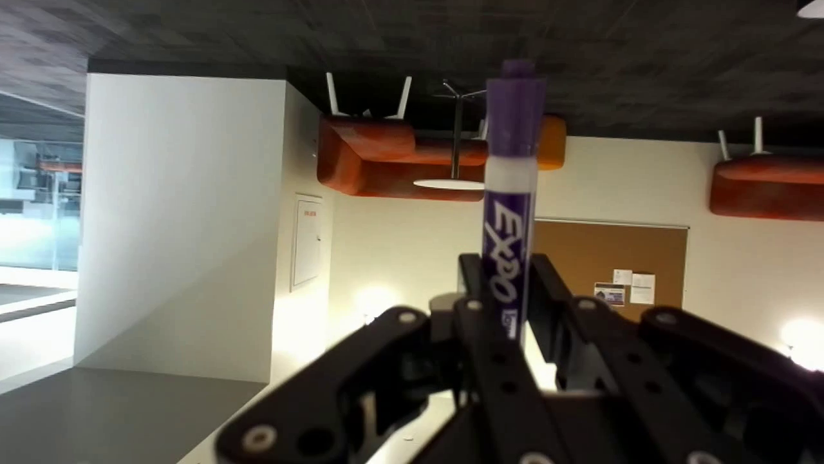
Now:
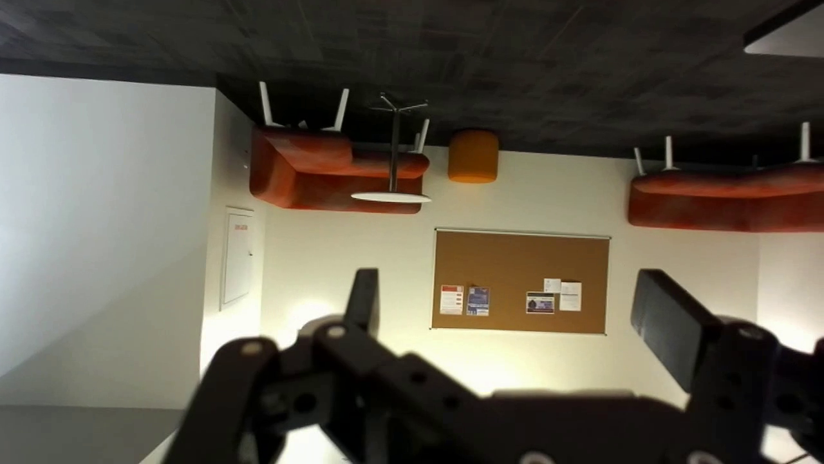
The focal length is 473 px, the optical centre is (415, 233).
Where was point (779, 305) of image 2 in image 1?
out of view
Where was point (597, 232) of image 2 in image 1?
[674, 221]
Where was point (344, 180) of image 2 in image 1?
[407, 167]
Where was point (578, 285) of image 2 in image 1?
[651, 277]
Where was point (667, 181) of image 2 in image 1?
[756, 166]
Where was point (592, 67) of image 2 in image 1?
[667, 44]
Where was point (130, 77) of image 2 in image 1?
[210, 73]
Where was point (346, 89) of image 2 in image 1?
[409, 77]
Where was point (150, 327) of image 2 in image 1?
[227, 305]
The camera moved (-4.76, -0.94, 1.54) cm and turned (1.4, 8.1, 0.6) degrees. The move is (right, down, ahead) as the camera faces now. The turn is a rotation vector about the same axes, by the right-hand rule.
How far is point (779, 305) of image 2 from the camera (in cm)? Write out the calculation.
Same point in image 1: out of view, so can't triangulate
Depth ≈ 464.0 cm
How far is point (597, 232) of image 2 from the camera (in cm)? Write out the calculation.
Same point in image 1: (674, 221)
Lens distortion: small
With the camera's turn undone = (674, 221) rotated by (-1.4, -8.1, -0.6) degrees = (593, 231)
Shift in x = 593 - 597 = -4 px, too small to triangulate
Depth ≈ 475.1 cm
